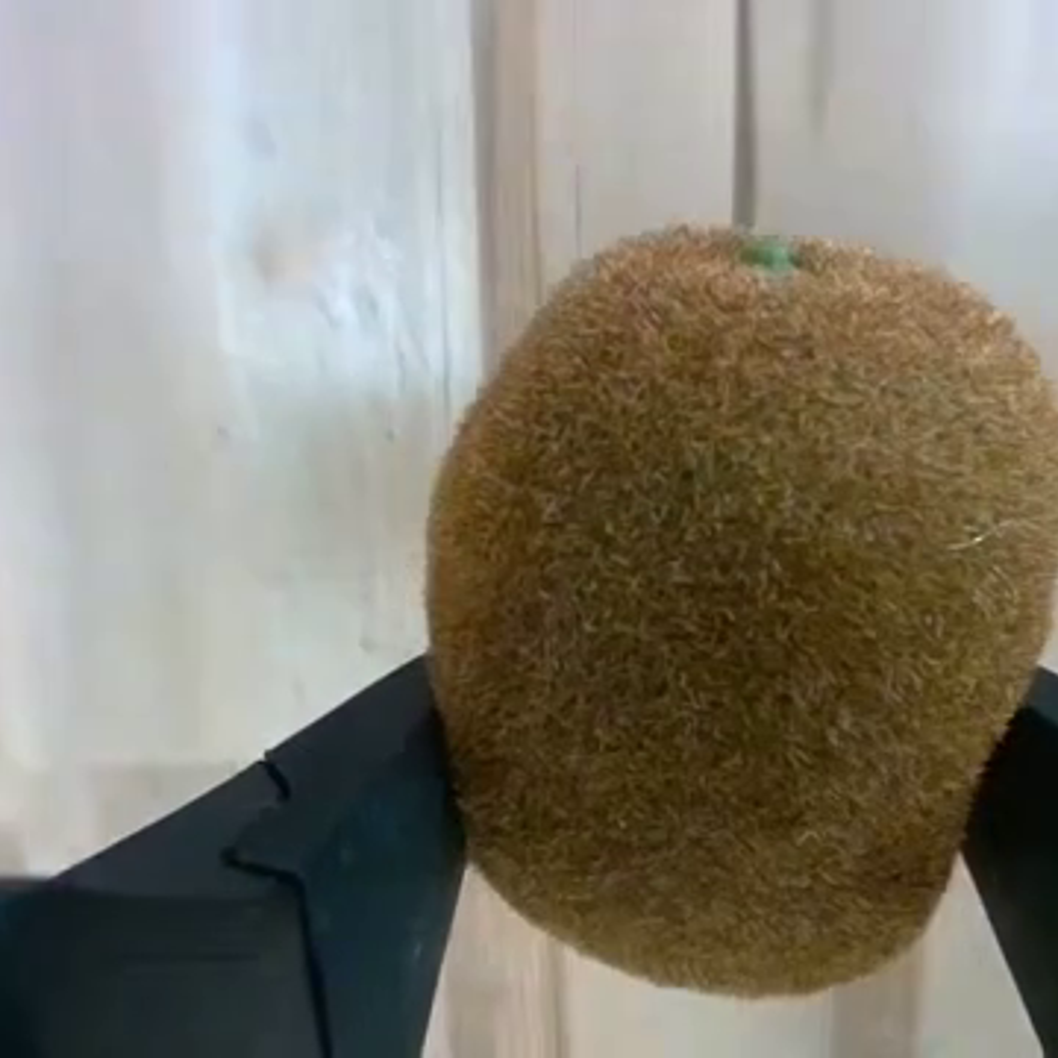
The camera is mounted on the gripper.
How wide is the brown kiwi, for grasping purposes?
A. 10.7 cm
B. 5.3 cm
B
